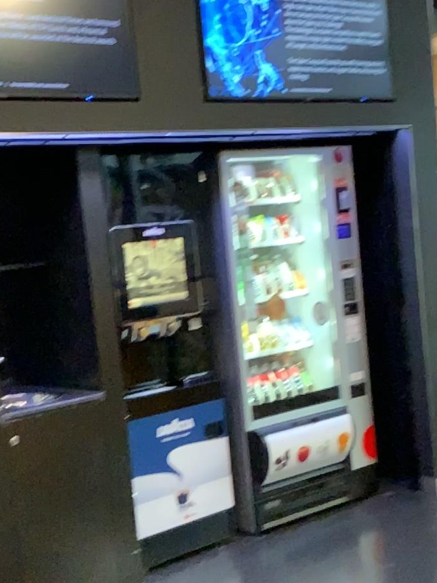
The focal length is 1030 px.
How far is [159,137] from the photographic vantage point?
4.15 m

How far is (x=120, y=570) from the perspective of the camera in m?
4.25

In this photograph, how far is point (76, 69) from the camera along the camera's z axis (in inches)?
152

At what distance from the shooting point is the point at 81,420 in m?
4.10

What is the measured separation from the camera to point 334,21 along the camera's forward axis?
16.0 ft

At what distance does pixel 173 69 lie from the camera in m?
4.18

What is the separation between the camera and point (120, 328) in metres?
4.30

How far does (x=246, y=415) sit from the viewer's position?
494cm
